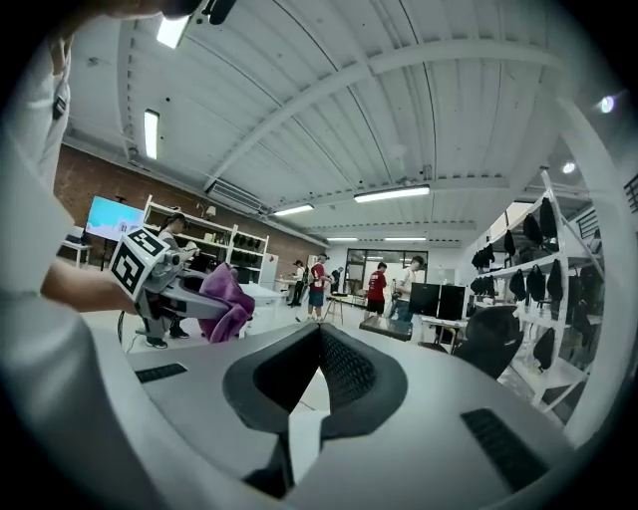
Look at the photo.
**Give me the depth of the cloth. Report lengths in m. Just the number.**
0.18

